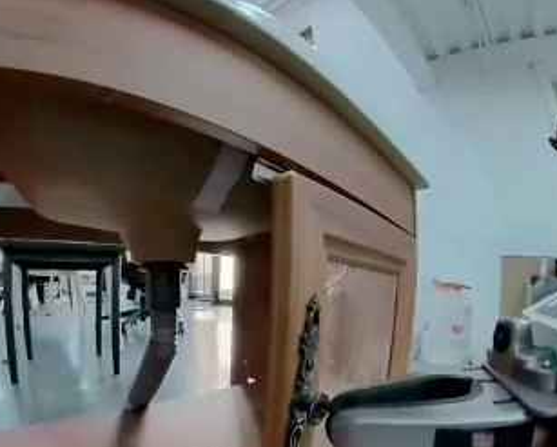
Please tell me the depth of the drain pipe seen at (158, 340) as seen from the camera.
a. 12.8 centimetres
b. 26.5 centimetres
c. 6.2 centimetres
b
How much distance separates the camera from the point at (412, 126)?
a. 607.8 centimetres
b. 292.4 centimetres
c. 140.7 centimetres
b
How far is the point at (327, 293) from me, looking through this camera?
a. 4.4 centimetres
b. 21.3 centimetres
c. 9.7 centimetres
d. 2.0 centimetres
b
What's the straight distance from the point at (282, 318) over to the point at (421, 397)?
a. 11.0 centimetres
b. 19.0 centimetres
a
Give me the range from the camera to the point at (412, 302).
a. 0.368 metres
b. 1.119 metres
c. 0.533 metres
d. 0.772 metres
a
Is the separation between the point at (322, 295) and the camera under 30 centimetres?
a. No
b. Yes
b
